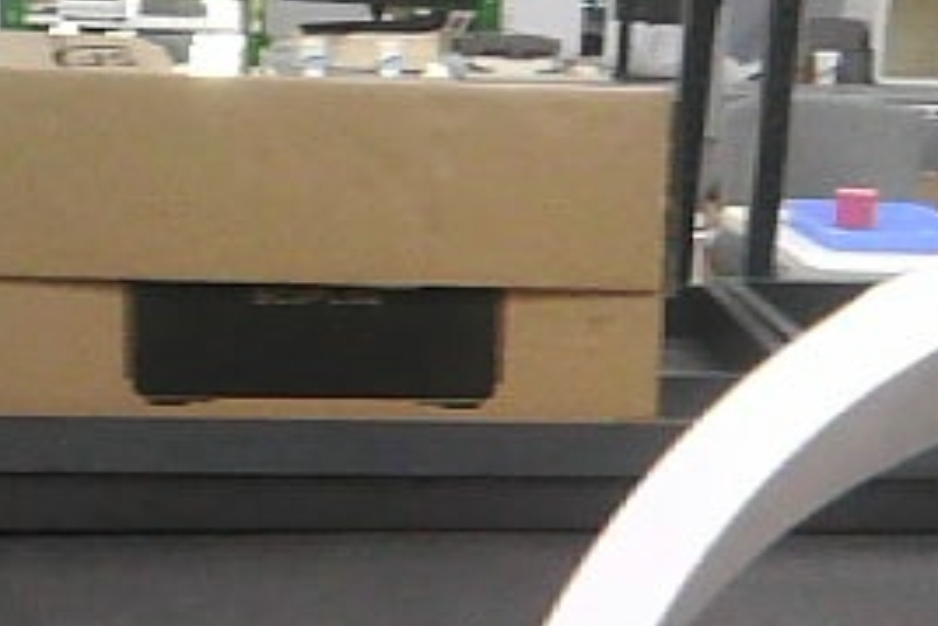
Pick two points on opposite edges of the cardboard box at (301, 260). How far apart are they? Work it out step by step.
Real span ≈ 21.6 cm
Endpoints: (299, 412), (305, 77)
Span in pixels = sqrt((305 - 299)^2 + (412 - 77)^2) = 335 px
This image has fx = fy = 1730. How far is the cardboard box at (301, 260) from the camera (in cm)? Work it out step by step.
Distance = focal length * real span / span in pixels = 1730 * 21.6 / 335 = 111.5 cm
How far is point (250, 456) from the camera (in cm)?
112.6
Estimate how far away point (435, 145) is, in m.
1.113
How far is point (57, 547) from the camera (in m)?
1.121
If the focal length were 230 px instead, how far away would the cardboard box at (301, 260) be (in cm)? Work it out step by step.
Distance = focal length * real span / span in pixels = 230 * 21.6 / 335 = 14.8 cm
